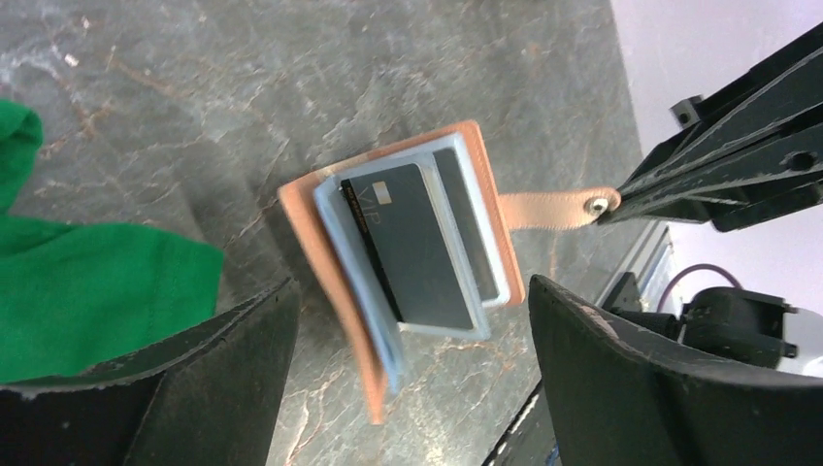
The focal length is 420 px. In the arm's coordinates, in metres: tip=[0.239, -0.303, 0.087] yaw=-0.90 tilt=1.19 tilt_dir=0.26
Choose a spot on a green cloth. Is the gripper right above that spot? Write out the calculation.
Green cloth: at (110, 283)
Going straight down, the gripper lands at: (322, 288)
Gap right in the image ≈ -0.079 m
Gap up in the image ≈ 0.002 m
Image right, in the arm's axes = (cos(yaw), sin(yaw)) = (cos(-0.90), sin(-0.90)) = (0.622, -0.783)
Image up, in the arm's axes = (-sin(yaw), cos(yaw)) = (0.783, 0.622)
Move = gap right × image right + gap up × image up = -0.079 × (0.622, -0.783) + 0.002 × (0.783, 0.622) = (-0.048, 0.063) m
Goal = tip + move = (0.239, -0.303) + (-0.048, 0.063) = (0.191, -0.240) m
Distance to move = √((-0.048)² + 0.063²) = 0.079 m
Lined up (within 0.02 m)? 0.079 ≥ 0.02, so no
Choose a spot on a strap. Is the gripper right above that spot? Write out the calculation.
Strap: at (561, 209)
Going straight down, the gripper lands at: (322, 288)
Gap right in the image ≈ 0.087 m
Gap up in the image ≈ 0.038 m
Image right, in the arm's axes = (cos(yaw), sin(yaw)) = (cos(-0.90), sin(-0.90)) = (0.622, -0.783)
Image up, in the arm's axes = (-sin(yaw), cos(yaw)) = (0.783, 0.622)
Move = gap right × image right + gap up × image up = 0.087 × (0.622, -0.783) + 0.038 × (0.783, 0.622) = (0.084, -0.044) m
Goal = tip + move = (0.239, -0.303) + (0.084, -0.044) = (0.323, -0.347) m
Distance to move = √(0.084² + (-0.044)²) = 0.095 m
Lined up (within 0.02 m)? 0.095 ≥ 0.02, so no
